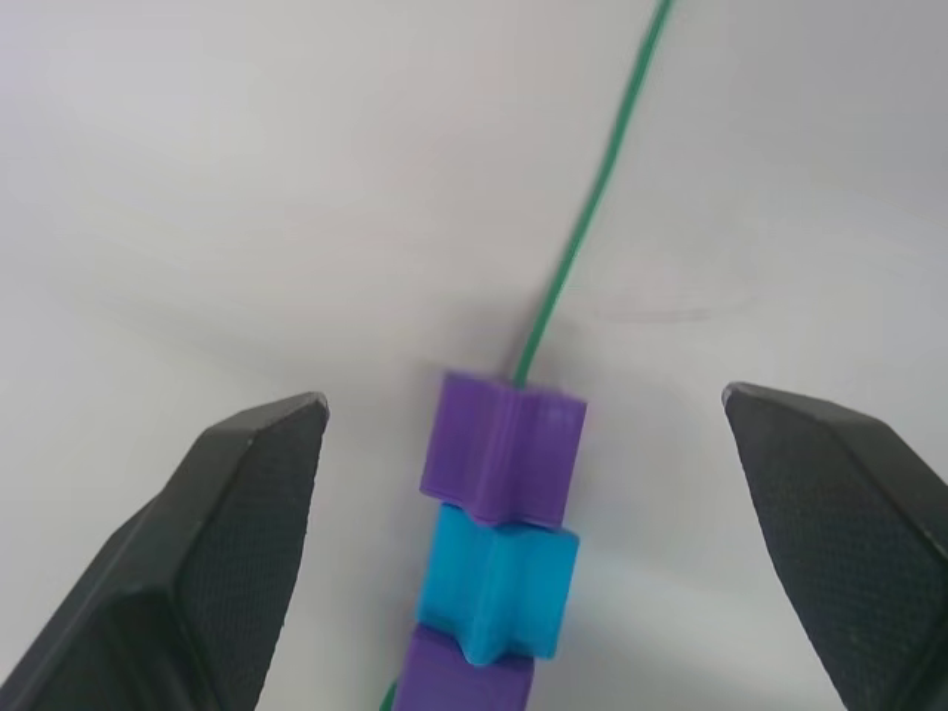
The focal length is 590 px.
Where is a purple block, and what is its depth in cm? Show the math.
Location: (505, 443)
Opposite edges: (432, 439), (572, 469)
Size in the image = sqrt((572 - 432)^2 + (469 - 439)^2) = 143 px
True size: about 2.9 cm
Distance = focal length * true size / size in the image = 590 * 2.9 / 143 = 12.0 cm
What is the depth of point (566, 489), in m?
0.115
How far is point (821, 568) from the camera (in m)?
0.074
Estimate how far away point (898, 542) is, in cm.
6.1
